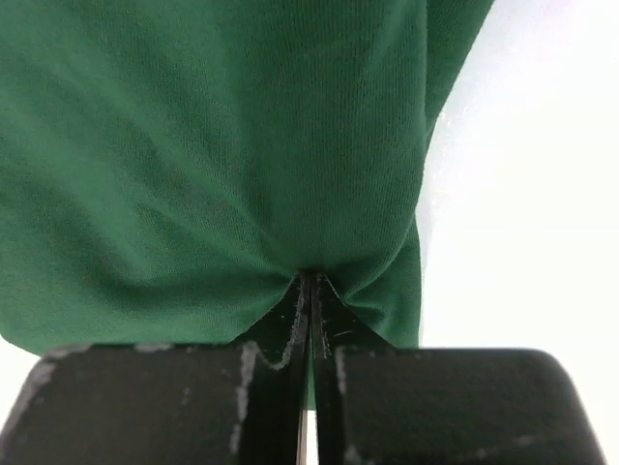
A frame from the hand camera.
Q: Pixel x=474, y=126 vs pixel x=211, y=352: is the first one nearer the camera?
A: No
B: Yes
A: A
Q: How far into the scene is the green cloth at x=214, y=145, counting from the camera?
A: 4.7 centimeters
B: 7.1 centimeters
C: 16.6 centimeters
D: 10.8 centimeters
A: D
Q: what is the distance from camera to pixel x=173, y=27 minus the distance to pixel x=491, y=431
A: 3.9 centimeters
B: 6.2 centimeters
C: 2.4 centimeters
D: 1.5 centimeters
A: B
